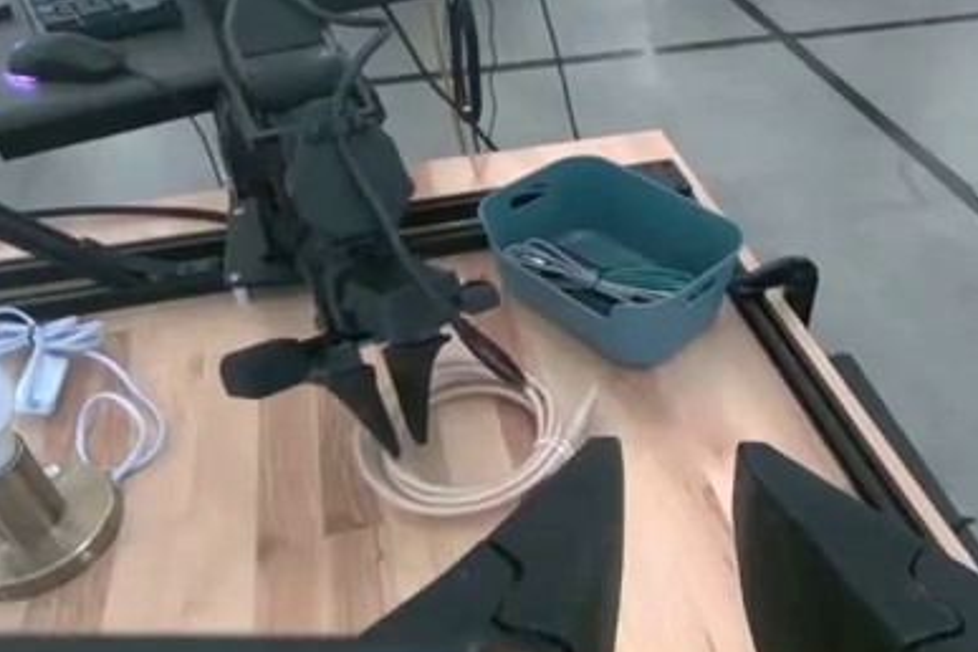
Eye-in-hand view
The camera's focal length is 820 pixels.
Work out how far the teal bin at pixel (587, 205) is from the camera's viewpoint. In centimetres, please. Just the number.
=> 76.6
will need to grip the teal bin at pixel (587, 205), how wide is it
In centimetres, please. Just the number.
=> 22.4
